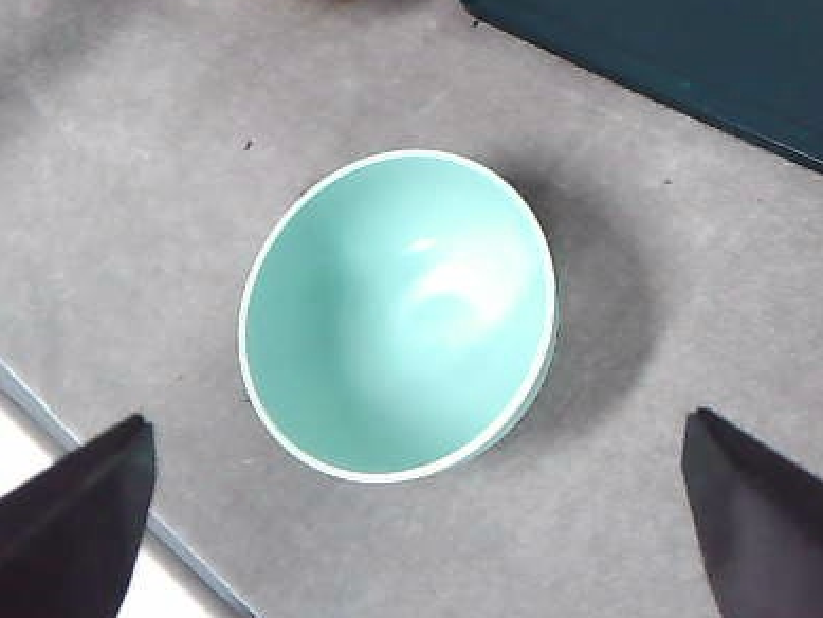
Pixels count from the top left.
What forward advance puts the fingertips level with the teal bowl at x=398, y=297, in cm? A rough figure will do. Return JSON. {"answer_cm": 24}
